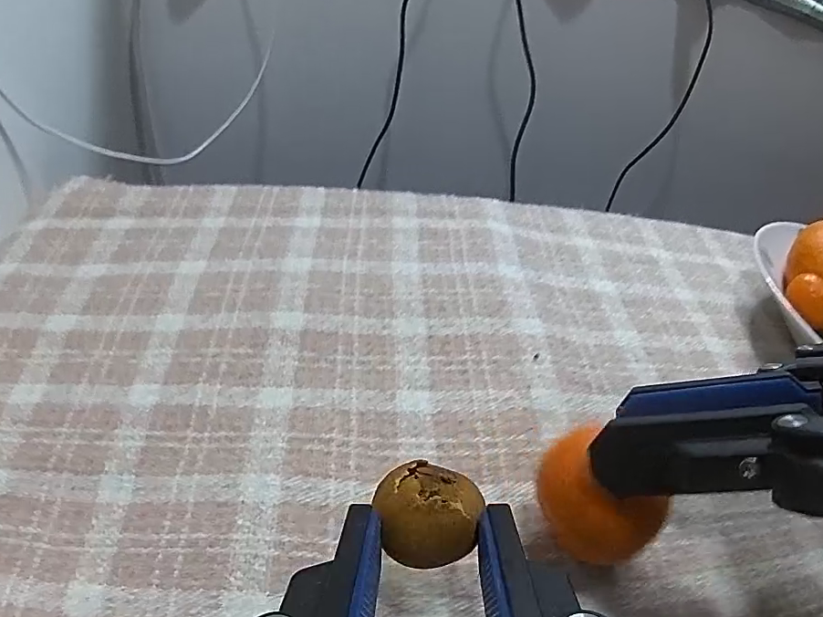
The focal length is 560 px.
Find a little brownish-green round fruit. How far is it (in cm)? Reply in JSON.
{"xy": [428, 506], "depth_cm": 12.0}
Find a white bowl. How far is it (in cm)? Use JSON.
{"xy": [772, 242], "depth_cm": 27.4}
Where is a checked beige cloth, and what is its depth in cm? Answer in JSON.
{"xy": [154, 407], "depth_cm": 17.6}
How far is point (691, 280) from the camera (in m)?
0.28
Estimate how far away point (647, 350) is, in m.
0.23
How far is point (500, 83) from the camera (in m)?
0.43
